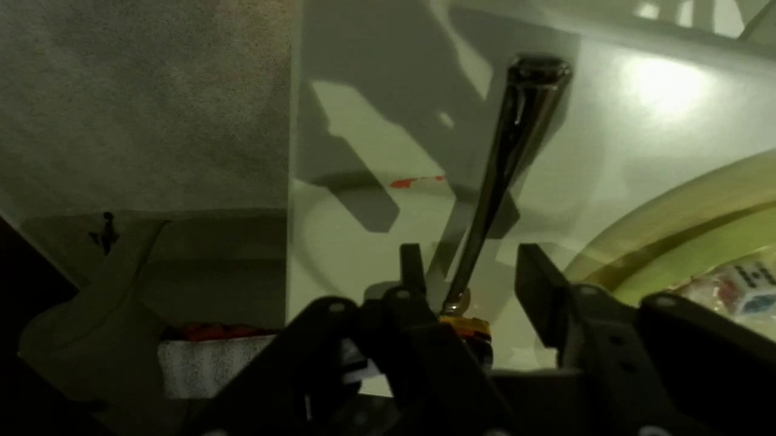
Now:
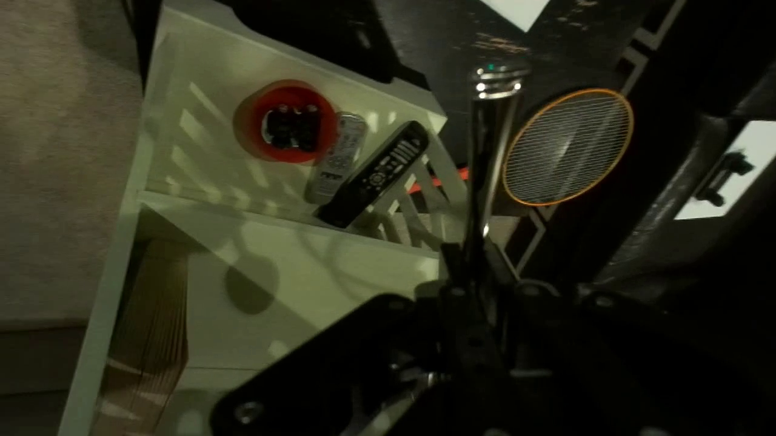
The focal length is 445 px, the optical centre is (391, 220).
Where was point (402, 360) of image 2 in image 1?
on the gripper
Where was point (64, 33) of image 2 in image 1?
out of view
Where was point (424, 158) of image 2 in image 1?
out of view
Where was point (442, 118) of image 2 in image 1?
out of view
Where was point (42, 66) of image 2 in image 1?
out of view
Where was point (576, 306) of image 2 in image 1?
on the gripper
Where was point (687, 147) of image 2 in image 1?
out of view
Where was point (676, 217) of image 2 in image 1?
out of view
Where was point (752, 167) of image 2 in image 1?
out of view
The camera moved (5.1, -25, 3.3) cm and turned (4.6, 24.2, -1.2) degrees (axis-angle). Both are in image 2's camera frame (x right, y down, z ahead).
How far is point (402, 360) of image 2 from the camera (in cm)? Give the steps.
Same point in image 1: it moves with the camera, so can't triangulate
Estimated depth ≈ 12.2 cm
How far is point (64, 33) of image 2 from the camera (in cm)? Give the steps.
Same point in image 1: out of view, so can't triangulate
Estimated depth ≈ 93.0 cm
